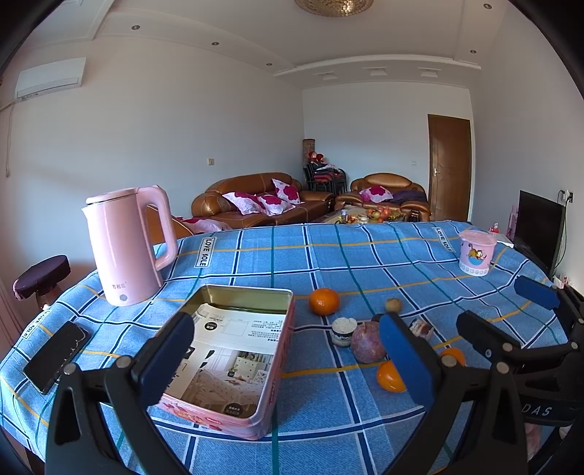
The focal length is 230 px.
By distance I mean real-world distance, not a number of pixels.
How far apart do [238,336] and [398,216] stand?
2.40m

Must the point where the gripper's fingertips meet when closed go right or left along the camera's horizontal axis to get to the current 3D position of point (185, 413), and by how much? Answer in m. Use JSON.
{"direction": "left", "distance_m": 0.090}

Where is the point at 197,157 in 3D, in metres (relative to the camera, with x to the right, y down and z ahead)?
(-1.089, -1.141, 2.434)

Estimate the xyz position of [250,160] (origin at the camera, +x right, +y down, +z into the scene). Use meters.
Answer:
(-0.537, -1.361, 3.203)

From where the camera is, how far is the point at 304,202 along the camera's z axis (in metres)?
3.27

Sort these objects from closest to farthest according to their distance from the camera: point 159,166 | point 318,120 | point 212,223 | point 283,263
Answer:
point 283,263 < point 212,223 < point 159,166 < point 318,120

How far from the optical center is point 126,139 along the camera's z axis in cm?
162.8

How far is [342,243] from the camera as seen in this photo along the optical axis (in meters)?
0.51

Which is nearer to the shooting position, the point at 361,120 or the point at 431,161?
the point at 431,161

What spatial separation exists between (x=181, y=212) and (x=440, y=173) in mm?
4310

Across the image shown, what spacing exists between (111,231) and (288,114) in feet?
14.26

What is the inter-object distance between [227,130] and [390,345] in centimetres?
325.0

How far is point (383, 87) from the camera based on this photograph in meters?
3.17

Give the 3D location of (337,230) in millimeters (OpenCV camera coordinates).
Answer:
(128, -47, 535)

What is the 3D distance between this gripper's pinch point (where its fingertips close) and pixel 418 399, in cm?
9.0

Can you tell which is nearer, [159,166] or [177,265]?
[177,265]

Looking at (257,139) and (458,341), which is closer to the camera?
(458,341)

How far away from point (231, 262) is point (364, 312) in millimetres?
288

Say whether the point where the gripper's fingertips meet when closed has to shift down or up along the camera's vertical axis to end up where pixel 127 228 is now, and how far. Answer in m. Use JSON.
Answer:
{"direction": "up", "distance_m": 0.073}

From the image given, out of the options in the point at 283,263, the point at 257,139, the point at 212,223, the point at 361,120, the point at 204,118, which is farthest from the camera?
the point at 361,120

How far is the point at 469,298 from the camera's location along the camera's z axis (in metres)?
0.30

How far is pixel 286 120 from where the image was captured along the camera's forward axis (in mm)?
3740

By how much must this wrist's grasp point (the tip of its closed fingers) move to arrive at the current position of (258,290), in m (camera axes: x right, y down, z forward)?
(-0.038, 0.024, 0.188)

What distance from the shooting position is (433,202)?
3.48m

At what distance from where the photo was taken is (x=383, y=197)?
314.0cm

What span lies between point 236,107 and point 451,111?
3.83 m

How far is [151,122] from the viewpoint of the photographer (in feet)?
5.95
